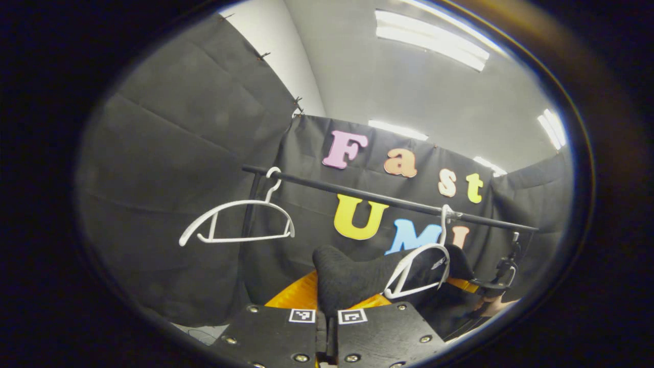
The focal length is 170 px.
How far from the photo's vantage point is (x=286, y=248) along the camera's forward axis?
2.941 ft

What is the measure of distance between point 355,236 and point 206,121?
42.25 inches

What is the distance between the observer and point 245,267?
2.752ft

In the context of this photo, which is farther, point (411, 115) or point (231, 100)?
point (411, 115)

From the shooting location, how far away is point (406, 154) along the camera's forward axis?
108.3 cm

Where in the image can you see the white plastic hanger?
[416,271]

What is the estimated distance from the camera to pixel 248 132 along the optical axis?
33.17 inches

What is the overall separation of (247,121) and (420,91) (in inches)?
88.76

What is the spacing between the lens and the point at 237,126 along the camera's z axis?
75.4cm

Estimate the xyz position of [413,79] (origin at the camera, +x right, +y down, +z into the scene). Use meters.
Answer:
(1.149, -1.616, 1.493)

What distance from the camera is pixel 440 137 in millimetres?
2397

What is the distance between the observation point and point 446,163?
0.962m

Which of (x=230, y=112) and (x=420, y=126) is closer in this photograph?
(x=230, y=112)

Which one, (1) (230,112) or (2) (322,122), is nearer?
(1) (230,112)

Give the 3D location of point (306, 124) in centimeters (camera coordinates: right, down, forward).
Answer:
(-16.5, -57.7, 124.0)

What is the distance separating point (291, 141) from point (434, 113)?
2295 mm

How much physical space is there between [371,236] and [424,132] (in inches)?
104.76

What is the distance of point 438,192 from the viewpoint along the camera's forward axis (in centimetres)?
93.5
